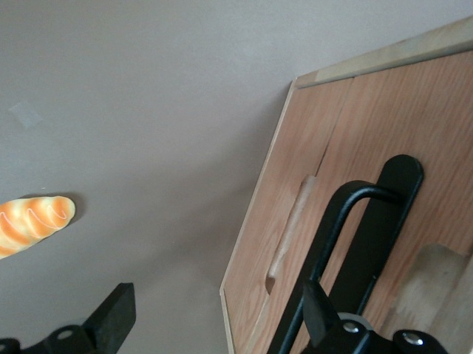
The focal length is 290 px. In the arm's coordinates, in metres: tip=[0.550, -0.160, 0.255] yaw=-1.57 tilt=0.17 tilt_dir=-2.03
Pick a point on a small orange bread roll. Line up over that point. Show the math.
Small orange bread roll: pixel (32, 219)
Where the gripper would land: (200, 177)
Error right in the image ≈ -0.206 m
Error up in the image ≈ -0.035 m
Image right, in the arm's axes = (cos(yaw), sin(yaw)) = (cos(-1.57), sin(-1.57)) = (0.001, -1.000)
Image up, in the arm's axes = (-sin(yaw), cos(yaw)) = (1.000, 0.001)
Move = error right × image right + error up × image up = -0.206 × (0.001, -1.000) + (-0.035) × (1.000, 0.001) = (-0.035, 0.206) m
New position = tip + move = (0.550, -0.160) + (-0.035, 0.206) = (0.515, 0.046) m
Distance to move = √((-0.035)² + 0.206²) = 0.209 m
Lined up before the move (within 0.02 m)? 0.209 ≥ 0.02, so no
